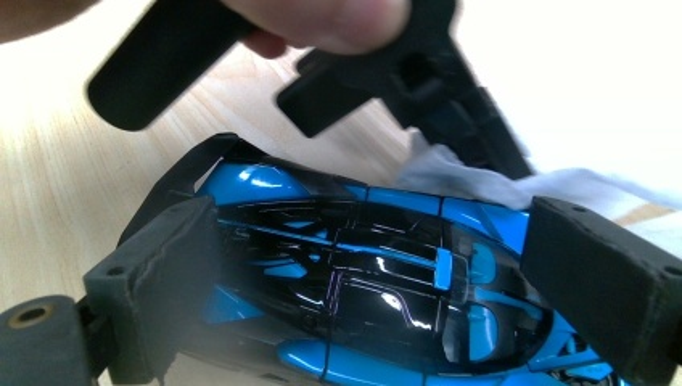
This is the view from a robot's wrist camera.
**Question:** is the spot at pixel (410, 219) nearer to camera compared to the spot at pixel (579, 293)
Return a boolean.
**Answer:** false

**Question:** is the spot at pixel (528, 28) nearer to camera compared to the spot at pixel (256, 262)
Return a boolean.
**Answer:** false

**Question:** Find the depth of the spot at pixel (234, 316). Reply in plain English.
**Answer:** I'd say 0.091 m.

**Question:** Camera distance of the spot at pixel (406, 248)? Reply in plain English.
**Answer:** The depth is 0.093 m.

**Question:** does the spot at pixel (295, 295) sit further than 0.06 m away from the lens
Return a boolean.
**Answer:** true

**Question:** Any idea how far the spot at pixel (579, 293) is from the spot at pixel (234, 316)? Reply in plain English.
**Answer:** Estimated: 0.079 m.

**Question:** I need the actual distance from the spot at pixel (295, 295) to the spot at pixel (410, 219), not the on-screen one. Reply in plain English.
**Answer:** About 0.039 m.

